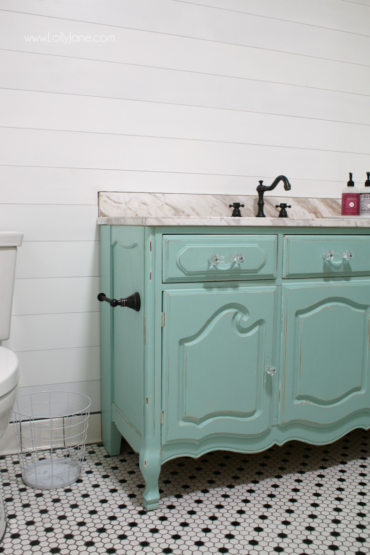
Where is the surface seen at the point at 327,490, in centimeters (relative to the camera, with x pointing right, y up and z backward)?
(46, -69, -141)

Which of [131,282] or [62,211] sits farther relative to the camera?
[62,211]

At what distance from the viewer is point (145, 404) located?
125 cm

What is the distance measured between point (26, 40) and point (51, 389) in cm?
125

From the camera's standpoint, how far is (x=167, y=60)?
1686 mm

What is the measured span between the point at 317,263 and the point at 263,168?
63 centimetres

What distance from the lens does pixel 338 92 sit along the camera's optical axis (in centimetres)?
196

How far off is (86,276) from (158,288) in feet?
1.79

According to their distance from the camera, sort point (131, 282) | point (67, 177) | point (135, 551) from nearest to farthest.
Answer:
point (135, 551), point (131, 282), point (67, 177)

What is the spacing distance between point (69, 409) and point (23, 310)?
422mm

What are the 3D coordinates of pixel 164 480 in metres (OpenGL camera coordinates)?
(-0.07, -0.67, -1.46)

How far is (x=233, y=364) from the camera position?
1328mm

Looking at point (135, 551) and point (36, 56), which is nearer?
point (135, 551)

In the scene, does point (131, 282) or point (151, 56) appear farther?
point (151, 56)

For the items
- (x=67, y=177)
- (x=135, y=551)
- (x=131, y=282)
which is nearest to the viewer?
(x=135, y=551)

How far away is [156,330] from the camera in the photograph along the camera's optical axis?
123 centimetres

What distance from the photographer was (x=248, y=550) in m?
1.14

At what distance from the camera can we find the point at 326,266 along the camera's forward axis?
4.66 ft

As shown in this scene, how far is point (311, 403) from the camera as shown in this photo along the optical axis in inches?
57.2

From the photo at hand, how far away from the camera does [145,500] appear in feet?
4.25

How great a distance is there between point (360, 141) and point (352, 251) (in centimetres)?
82

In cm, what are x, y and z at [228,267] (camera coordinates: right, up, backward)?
(13, 3, -129)

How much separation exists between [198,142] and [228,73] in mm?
306
